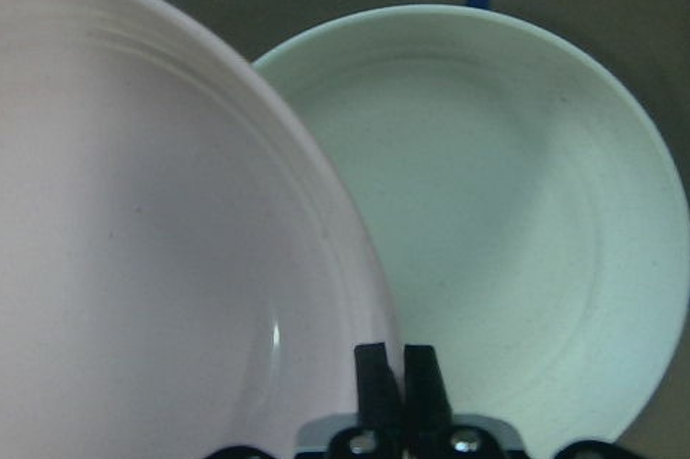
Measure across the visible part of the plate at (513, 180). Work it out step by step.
Real size ≈ 17.5 cm
Edges: (407, 7), (631, 421)
Size in the image = √((631 - 407)² + (421 - 7)²) = 471 px
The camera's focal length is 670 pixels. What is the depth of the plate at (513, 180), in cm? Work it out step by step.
Distance from the camera = focal length · real size / size in the image = 670 · 17.5 / 471 = 24.9 cm
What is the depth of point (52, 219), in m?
0.181
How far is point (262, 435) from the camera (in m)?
0.185
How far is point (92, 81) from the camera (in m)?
0.171
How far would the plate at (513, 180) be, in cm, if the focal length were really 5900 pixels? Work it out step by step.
Distance from the camera = focal length · real size / size in the image = 5900 · 17.5 / 471 = 219.2 cm
